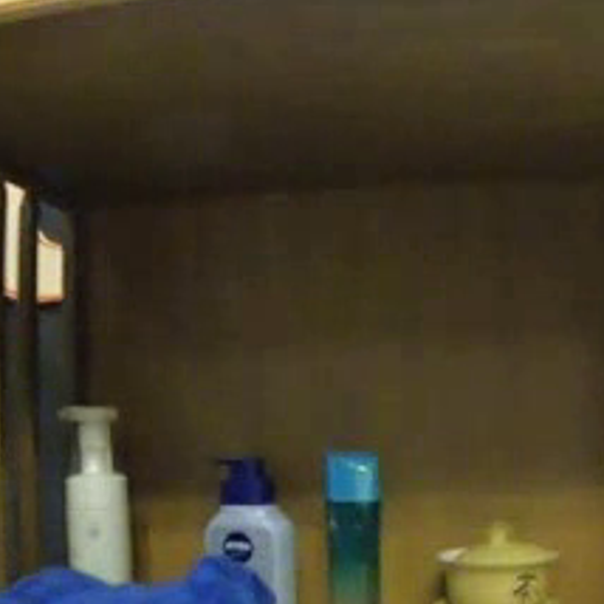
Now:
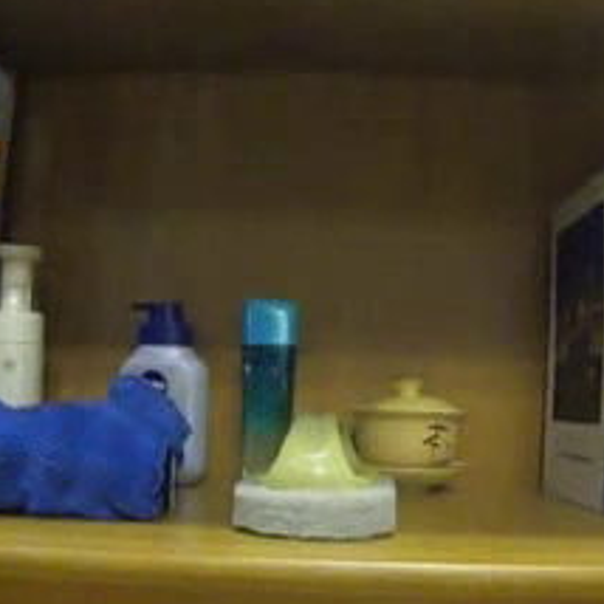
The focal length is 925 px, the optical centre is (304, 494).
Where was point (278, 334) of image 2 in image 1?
[361, 490]
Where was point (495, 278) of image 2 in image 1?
[584, 396]
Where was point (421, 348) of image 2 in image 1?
[511, 481]
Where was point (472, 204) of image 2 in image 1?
[559, 322]
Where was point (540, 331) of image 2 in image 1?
out of view
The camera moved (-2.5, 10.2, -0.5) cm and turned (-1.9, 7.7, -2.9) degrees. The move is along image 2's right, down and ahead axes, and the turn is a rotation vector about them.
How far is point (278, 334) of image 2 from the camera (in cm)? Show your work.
In image 1: (361, 490)
Lens distortion: too large to triangulate
Depth ~ 66.2 cm
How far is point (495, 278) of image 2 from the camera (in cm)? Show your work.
In image 1: (584, 396)
Lens distortion: too large to triangulate
Depth ~ 72.4 cm
